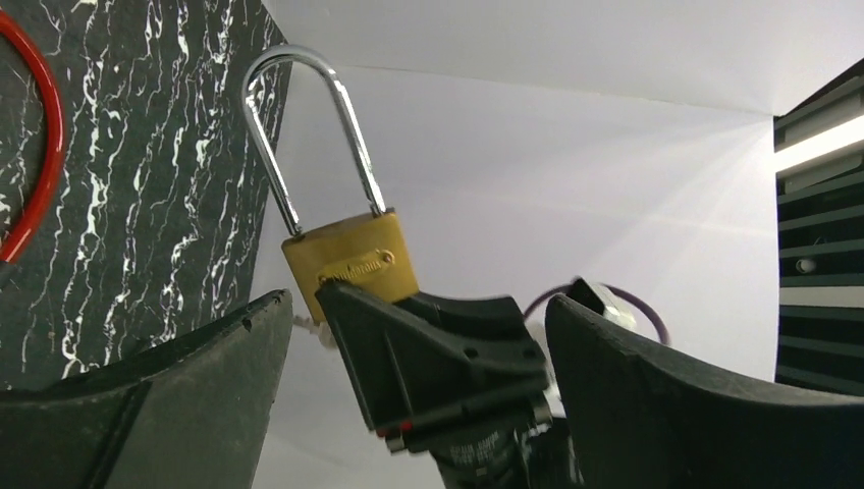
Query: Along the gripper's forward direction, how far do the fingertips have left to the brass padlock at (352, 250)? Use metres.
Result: 0.051 m
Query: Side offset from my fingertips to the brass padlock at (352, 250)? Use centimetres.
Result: 3.2 cm to the left
